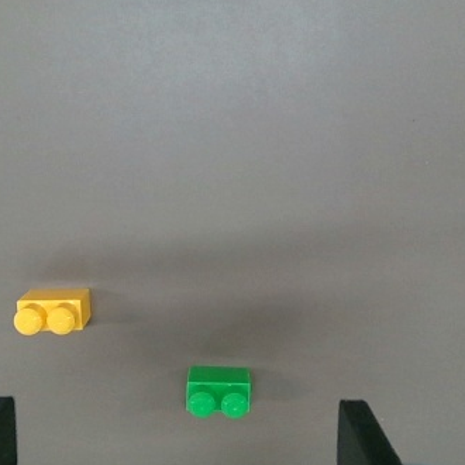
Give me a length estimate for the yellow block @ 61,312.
Best guess, 6.7 centimetres.

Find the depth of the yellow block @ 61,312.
Roughly 51.5 centimetres.

